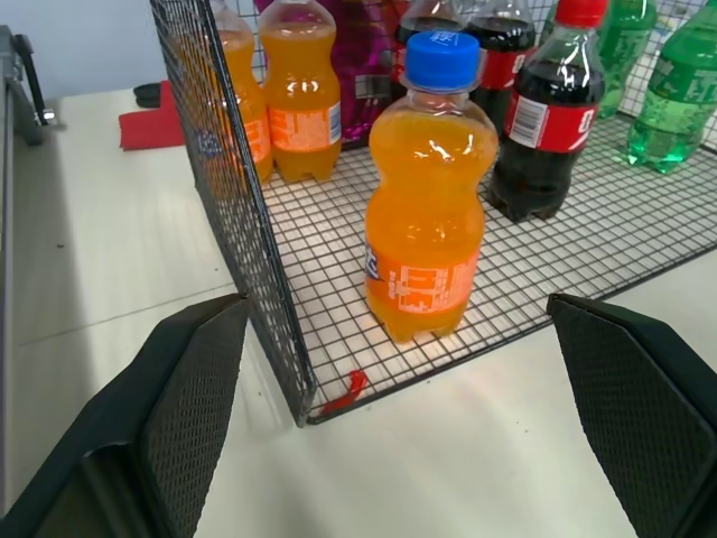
### Which object, the surface at 499,33 or the surface at 371,346, has more distance to the camera?
The surface at 499,33.

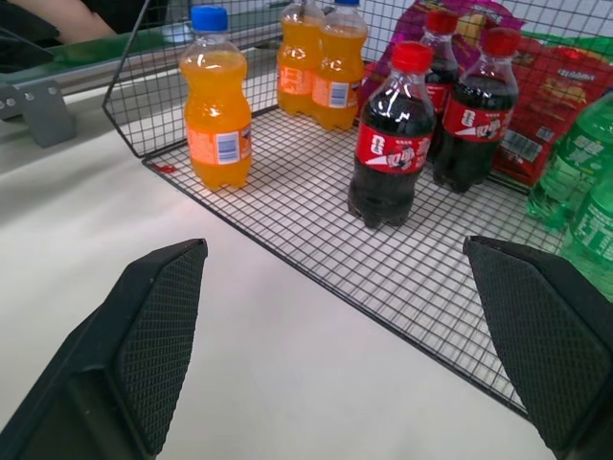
### Which object, the surface at 539,137 or the surface at 465,400, has more distance to the camera?
The surface at 539,137.

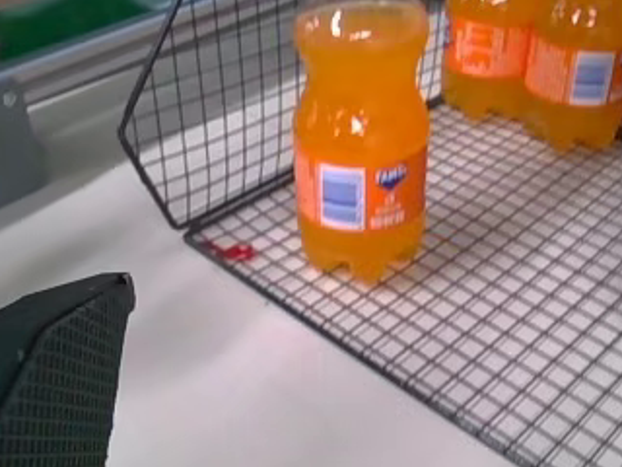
### Which object, the surface at 490,203 or the surface at 483,368, has more distance to the camera?
The surface at 490,203.

